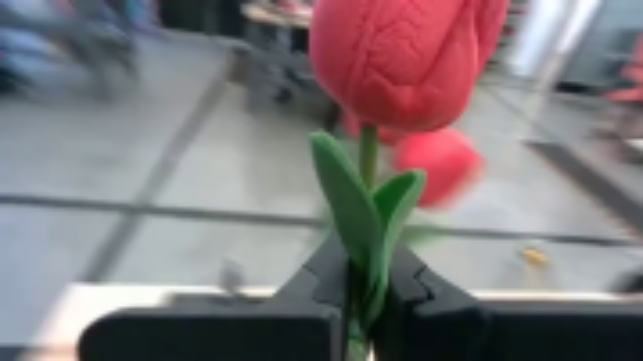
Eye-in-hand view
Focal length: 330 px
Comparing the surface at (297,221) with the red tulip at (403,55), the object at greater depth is the surface at (297,221).
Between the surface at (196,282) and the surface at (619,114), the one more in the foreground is the surface at (196,282).
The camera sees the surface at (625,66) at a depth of 460cm.
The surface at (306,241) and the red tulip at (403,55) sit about 169cm from each other.
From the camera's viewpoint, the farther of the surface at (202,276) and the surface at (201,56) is the surface at (201,56).
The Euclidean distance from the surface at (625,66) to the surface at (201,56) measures 584cm.
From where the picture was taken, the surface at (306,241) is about 173cm away.
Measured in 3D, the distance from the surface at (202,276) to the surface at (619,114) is 580cm.
